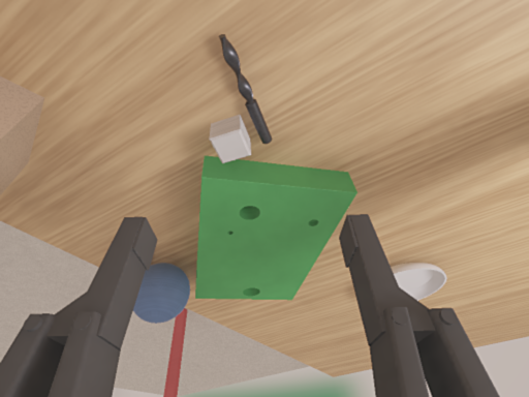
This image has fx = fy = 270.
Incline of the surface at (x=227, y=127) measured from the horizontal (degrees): 89
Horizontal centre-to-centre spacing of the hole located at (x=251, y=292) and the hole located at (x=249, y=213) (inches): 6
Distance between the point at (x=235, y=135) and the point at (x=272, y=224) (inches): 4
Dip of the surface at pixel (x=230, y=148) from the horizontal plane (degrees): 0
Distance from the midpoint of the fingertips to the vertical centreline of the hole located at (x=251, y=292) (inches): 9
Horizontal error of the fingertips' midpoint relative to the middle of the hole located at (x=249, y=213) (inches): 3
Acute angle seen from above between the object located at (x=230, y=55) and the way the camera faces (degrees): 16
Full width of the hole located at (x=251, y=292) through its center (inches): 1
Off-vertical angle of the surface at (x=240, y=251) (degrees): 90
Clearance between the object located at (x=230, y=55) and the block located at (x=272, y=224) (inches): 1
